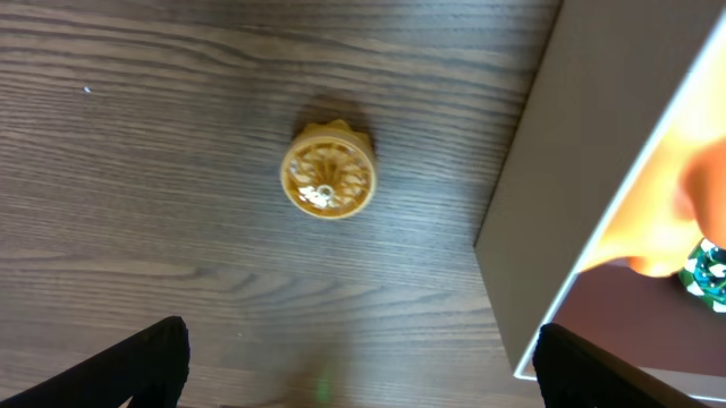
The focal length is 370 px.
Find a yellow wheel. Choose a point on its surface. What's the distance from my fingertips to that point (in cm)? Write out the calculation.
Where the fingertips would meet: at (360, 335), depth: about 9.5 cm
Yellow wheel: at (329, 163), depth: about 19.0 cm
Forward = object depth - fingertip depth = 19.0 - 9.5 = 9.5 cm
Right of the fingertips: about -1.7 cm
Down from the fingertips: about -5.5 cm
Straight-line distance = sqrt(forward^2 + right^2 + down^2) = sqrt(9.5^2 + (-1.7)^2 + (-5.5)^2) = 11.1 cm
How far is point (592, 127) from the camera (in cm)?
13.5
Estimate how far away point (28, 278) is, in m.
0.279
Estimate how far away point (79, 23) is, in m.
0.180
